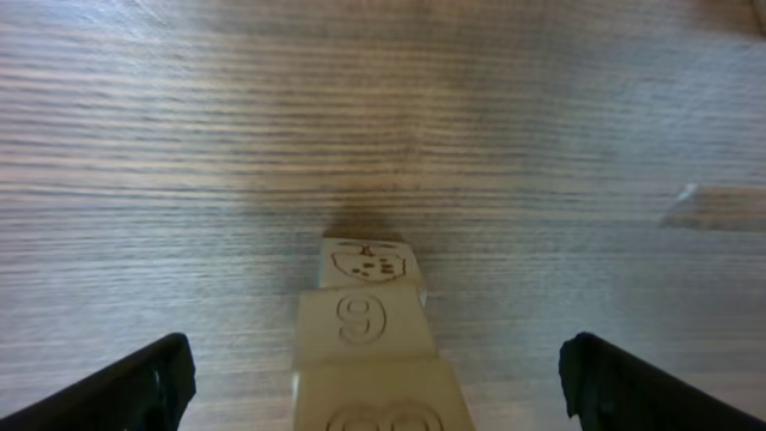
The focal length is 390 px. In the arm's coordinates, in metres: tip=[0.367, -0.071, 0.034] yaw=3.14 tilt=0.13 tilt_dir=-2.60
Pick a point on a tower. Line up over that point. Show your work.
Tower: pixel (365, 326)
Spot straight below the gripper: (367, 262)
Offset right in the image ≈ -0.004 m
Offset up in the image ≈ 0.009 m (measured in the arm's xy plane; from this camera angle, the point appears below the landing spot)
Image right, in the arm's axes = (cos(yaw), sin(yaw)) = (cos(3.14), sin(3.14)) = (-1.000, 0.002)
Image up, in the arm's axes = (-sin(yaw), cos(yaw)) = (-0.002, -1.000)
Move = offset right · image right + offset up · image up = -0.004 · (-1.000, 0.002) + 0.009 · (-0.002, -1.000) = (0.004, -0.009) m
Target = tip + move = (0.367, -0.071) + (0.004, -0.009) = (0.371, -0.080) m
Length of the move = √(0.004² + (-0.009)²) = 0.010 m
Lined up to begin with (within 0.02 m)? 0.010 < 0.02, so yes
